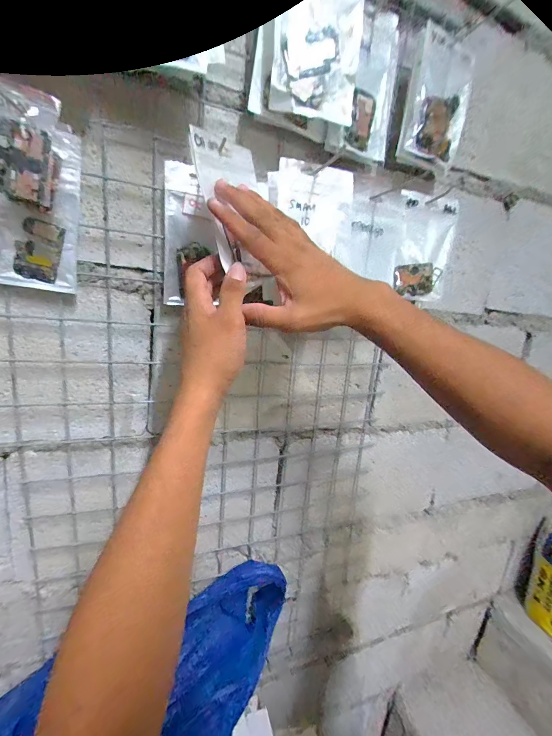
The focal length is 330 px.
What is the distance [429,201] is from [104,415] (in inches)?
22.00

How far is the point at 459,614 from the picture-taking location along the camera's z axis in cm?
93.4

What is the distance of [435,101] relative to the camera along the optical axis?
0.443 m

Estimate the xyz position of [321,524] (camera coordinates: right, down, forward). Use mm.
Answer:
(90, 313, 656)

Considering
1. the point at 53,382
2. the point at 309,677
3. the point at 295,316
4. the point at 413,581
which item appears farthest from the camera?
the point at 309,677

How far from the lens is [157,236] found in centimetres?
42.2

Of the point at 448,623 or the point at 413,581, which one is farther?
the point at 448,623

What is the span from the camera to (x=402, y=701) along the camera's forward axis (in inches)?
35.11

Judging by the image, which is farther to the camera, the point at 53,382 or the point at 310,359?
the point at 310,359

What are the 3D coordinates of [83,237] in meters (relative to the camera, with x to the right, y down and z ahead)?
(-0.233, -0.157, 0.395)

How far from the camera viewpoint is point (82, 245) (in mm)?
397

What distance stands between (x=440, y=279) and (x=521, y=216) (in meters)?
0.333

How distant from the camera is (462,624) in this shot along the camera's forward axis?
0.943 metres

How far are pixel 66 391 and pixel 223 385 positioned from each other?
27.2 cm

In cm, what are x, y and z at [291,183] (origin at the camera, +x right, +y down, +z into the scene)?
(1.8, -21.5, 38.1)

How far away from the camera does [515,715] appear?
2.848 ft

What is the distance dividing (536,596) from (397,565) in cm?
47.2

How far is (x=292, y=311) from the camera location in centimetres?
31.9

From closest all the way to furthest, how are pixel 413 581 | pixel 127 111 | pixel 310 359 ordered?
pixel 127 111, pixel 310 359, pixel 413 581

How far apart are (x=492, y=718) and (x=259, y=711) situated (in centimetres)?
67.7

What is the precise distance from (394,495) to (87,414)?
2.036 ft

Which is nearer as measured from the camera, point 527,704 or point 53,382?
point 53,382

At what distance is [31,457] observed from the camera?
44.3cm
